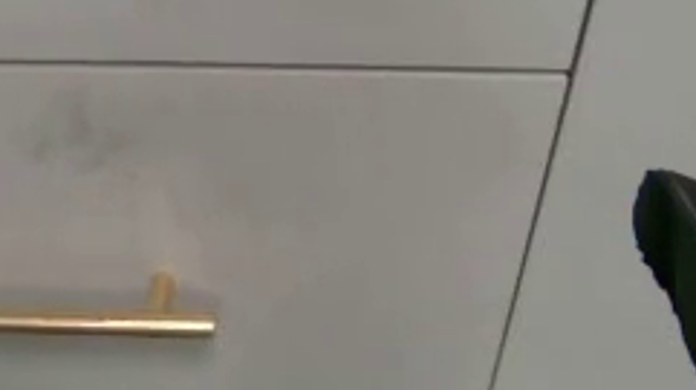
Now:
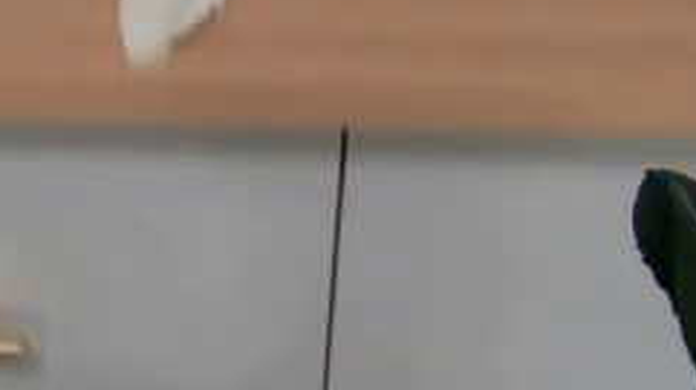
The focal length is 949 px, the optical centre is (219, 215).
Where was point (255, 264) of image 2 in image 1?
out of view
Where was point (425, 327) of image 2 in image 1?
out of view
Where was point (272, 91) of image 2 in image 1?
out of view
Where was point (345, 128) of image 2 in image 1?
out of view
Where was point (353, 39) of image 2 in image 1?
out of view
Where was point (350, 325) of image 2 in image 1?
out of view
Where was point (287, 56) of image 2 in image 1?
out of view
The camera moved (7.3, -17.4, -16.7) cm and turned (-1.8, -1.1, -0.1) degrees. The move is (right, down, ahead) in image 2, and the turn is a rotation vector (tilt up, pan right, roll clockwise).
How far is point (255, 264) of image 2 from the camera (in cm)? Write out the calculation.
Match in image 1: out of view, so can't triangulate
Depth by eye ≈ 40.1 cm
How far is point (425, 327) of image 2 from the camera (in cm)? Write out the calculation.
Match in image 1: out of view, so can't triangulate
Depth by eye ≈ 42.9 cm
